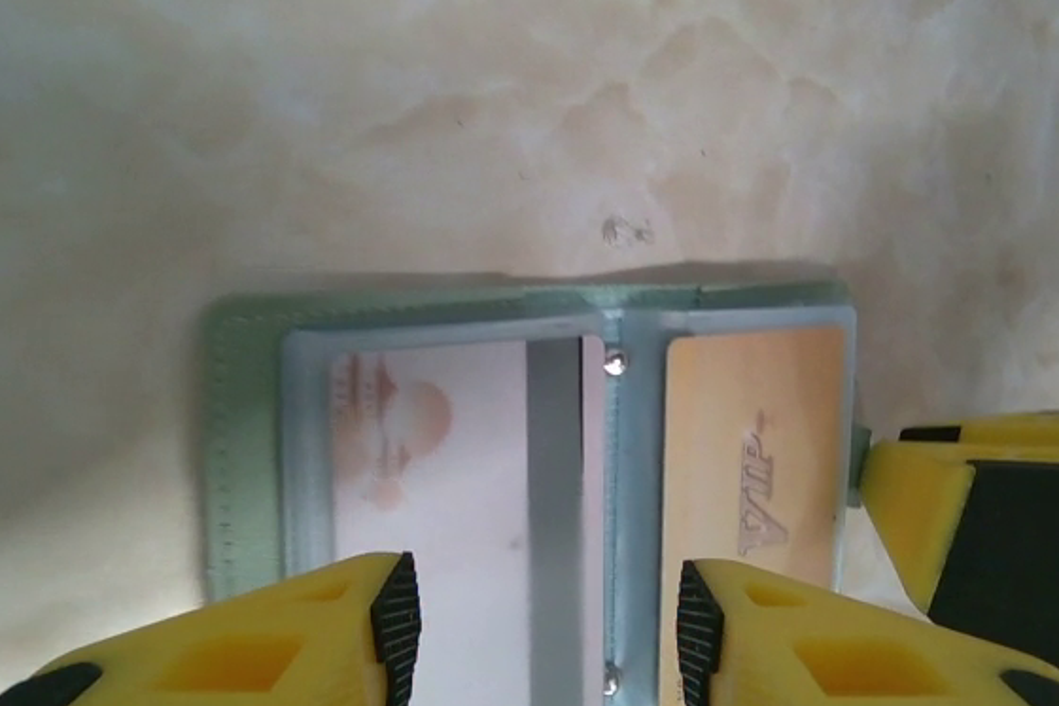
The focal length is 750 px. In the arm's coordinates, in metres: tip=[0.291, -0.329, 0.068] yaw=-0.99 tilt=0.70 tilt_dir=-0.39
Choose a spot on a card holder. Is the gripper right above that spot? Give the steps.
Card holder: at (244, 430)
Going straight down, the gripper lands at: (391, 491)
Offset right in the picture ≈ -0.025 m
Offset up in the picture ≈ 0.014 m
Picture right, in the arm's axes = (cos(yaw), sin(yaw)) = (cos(-0.99), sin(-0.99)) = (0.549, -0.836)
Picture up, in the arm's axes = (-sin(yaw), cos(yaw)) = (0.836, 0.549)
Move = offset right × picture right + offset up × picture up = -0.025 × (0.549, -0.836) + 0.014 × (0.836, 0.549) = (-0.002, 0.029) m
Target = tip + move = (0.291, -0.329) + (-0.002, 0.029) = (0.289, -0.300) m
Length of the move = √((-0.002)² + 0.029²) = 0.029 m
Lined up (within 0.02 m)? 0.029 ≥ 0.02, so no
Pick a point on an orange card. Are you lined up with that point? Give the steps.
Orange card: at (755, 466)
Going straight down, the gripper lands at: (391, 491)
Offset right in the picture ≈ 0.081 m
Offset up in the picture ≈ -0.004 m
Picture right, in the arm's axes = (cos(yaw), sin(yaw)) = (cos(-0.99), sin(-0.99)) = (0.549, -0.836)
Picture up, in the arm's axes = (-sin(yaw), cos(yaw)) = (0.836, 0.549)
Move = offset right × picture right + offset up × picture up = 0.081 × (0.549, -0.836) + (-0.004) × (0.836, 0.549) = (0.041, -0.070) m
Target = tip + move = (0.291, -0.329) + (0.041, -0.070) = (0.332, -0.399) m
Length of the move = √(0.041² + (-0.070)²) = 0.081 m
Lined up (within 0.02 m)? 0.081 ≥ 0.02, so no
